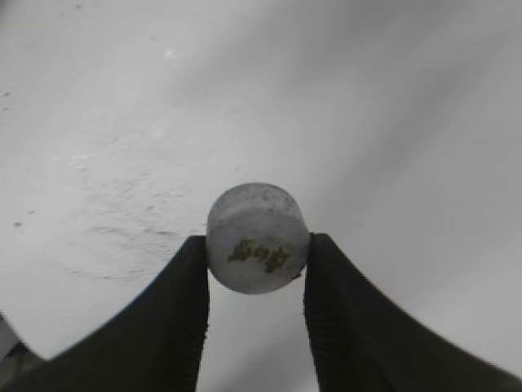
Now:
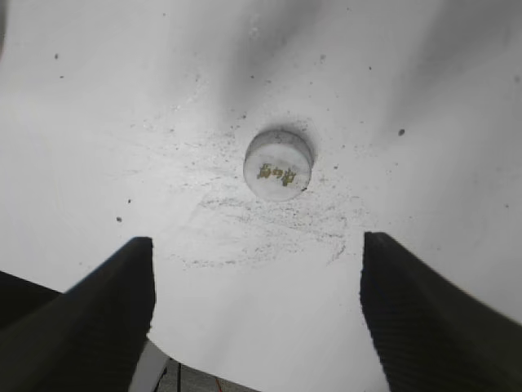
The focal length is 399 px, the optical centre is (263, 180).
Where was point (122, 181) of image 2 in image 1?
[32, 195]
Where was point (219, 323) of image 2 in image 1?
[76, 326]
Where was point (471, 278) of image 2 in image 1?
[275, 324]
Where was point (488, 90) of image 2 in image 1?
[306, 205]
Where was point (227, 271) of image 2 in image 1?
[98, 284]
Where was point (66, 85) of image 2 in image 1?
[13, 113]
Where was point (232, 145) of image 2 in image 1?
[132, 192]
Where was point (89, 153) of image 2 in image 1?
[11, 167]
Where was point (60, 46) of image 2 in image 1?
[20, 87]
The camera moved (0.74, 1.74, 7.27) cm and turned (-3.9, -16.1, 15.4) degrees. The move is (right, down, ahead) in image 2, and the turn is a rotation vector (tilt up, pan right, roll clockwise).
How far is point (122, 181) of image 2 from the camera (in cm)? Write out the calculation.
In image 1: (32, 195)
Lens distortion: small
Without the rotation = (32, 195) rotated by (3.9, 16.1, -15.4) degrees = (170, 208)
Disparity in x = 170 - 122 = 48 px
Pixels from centre = 170 - 263 = -93 px
Depth = (focal length · move right - pixels from centre · move ahead) / disparity = (399 · 0.74 - (-93) · 7.27) / 48 = (295.26 - (-676.11)) / 48 = 971.37 / 48 = 20.2 cm
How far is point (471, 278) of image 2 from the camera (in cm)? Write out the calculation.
In image 1: (275, 324)
Lens distortion: small
Without the rotation = (275, 324) rotated by (3.9, 16.1, -15.4) degrees = (425, 278)
Disparity in x = 425 - 471 = -46 px
Pixels from centre = 425 - 263 = 162 px
Depth = (focal length · move right - pixels from centre · move ahead) / disparity = (399 · 0.74 - 162 · 7.27) / (-46) = (295.26 - 1177.74) / (-46) = -882.48 / (-46) = 19.2 cm
